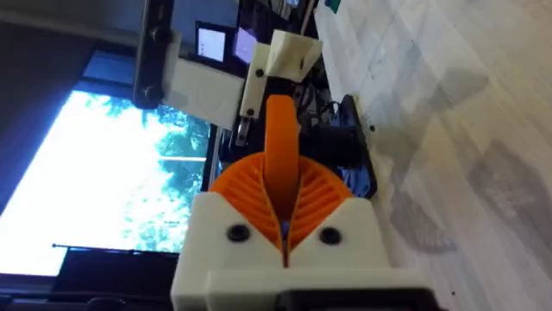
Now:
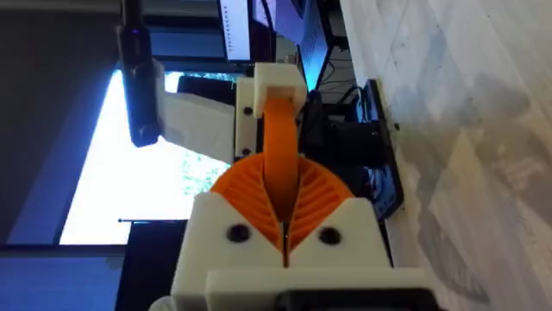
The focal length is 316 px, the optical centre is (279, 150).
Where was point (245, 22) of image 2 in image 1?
[221, 57]
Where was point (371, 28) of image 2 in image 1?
[351, 52]
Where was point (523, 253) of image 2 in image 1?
[484, 196]
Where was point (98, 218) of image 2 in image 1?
[26, 243]
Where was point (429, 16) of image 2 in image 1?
[406, 34]
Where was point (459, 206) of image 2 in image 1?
[430, 177]
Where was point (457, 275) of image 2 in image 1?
[427, 238]
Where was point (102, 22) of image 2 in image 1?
[70, 41]
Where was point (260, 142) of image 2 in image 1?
[265, 106]
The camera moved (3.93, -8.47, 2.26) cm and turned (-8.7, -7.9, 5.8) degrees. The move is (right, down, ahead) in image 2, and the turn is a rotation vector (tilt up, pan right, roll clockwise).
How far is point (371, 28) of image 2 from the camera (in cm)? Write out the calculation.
In image 1: (351, 52)
Lens distortion: small
With the camera's turn undone = (351, 52) rotated by (8.7, 7.9, -5.8) degrees = (391, -19)
Shift in y = -19 − 28 = -47 px
Pixels from centre = -19 − 150 = -169 px
Depth = (focal length × move down − pixels from centre × move ahead) / shift = (316 × (-8.47) − (-169) × 2.26) / (-47) = (-2676.52 − (-381.94)) / (-47) = -2294.58 / (-47) = 48.8 cm
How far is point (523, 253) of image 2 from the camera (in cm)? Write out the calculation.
In image 1: (484, 196)
Lens distortion: small
With the camera's turn undone = (484, 196) rotated by (8.7, 7.9, -5.8) degrees = (553, 125)
Shift in y = 125 − 253 = -128 px
Pixels from centre = 125 − 150 = -25 px
Depth = (focal length × move down − pixels from centre × move ahead) / shift = (316 × (-8.47) − (-25) × 2.26) / (-128) = (-2676.52 − (-56.5)) / (-128) = -2620.02 / (-128) = 20.5 cm
